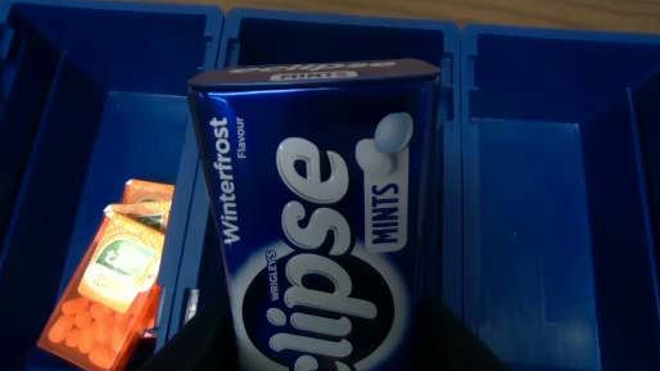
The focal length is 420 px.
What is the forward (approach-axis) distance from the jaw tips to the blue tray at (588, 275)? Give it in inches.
3.8 in
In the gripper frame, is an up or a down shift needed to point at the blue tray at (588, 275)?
down
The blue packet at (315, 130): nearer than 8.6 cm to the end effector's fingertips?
yes
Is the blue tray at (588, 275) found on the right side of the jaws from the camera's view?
yes
